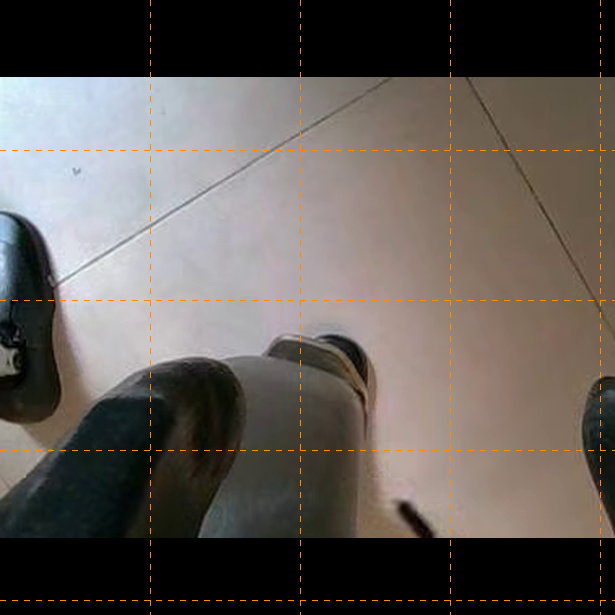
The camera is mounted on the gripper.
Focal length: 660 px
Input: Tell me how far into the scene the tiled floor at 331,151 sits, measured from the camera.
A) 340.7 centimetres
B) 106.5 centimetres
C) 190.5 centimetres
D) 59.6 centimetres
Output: D
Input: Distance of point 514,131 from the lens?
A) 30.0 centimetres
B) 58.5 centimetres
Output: B
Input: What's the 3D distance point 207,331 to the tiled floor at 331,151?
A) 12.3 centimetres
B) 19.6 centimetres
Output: B
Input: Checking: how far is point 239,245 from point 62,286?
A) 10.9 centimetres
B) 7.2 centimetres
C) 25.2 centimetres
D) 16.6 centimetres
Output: D
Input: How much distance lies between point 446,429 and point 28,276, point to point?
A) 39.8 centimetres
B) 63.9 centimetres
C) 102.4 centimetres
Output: A
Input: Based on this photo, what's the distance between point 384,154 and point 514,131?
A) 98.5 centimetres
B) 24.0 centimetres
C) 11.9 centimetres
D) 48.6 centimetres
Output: C
